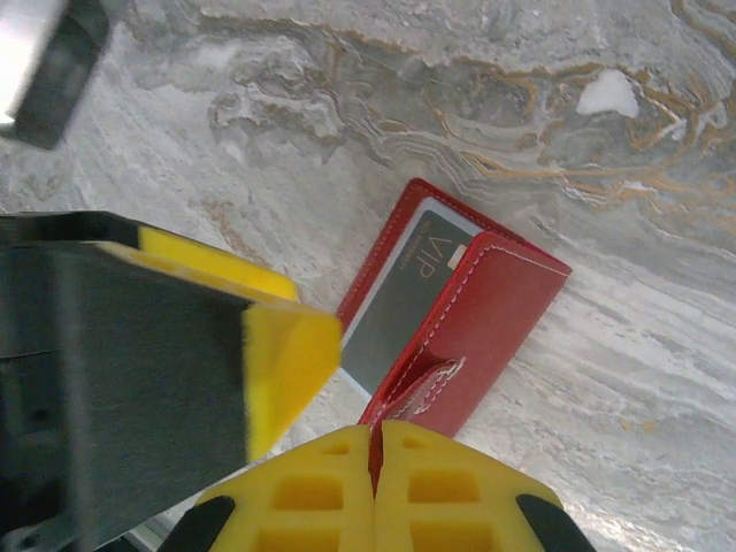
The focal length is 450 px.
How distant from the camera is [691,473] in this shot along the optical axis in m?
0.161

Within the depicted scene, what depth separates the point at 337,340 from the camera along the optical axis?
0.402ft

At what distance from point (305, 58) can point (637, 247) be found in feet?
0.627

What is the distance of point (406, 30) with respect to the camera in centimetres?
21.5

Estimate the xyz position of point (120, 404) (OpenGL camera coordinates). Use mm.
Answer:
(-48, -24, -85)

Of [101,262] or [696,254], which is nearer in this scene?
[101,262]

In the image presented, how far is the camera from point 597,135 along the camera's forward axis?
175mm

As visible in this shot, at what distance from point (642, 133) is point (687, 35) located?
0.036 metres

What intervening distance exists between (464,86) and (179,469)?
185mm

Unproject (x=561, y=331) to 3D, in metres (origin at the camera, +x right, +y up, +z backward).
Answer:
(0.078, -0.023, -0.182)

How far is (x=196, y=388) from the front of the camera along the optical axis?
91 millimetres

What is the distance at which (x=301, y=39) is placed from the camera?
0.809 ft

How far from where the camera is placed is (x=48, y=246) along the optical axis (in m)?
0.085

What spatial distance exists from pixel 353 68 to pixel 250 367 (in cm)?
18.6

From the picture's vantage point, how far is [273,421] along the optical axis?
0.100 meters

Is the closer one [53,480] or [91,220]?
[53,480]

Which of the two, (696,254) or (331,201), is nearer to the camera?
(696,254)

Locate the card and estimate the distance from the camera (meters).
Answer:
(403, 305), 0.201 meters
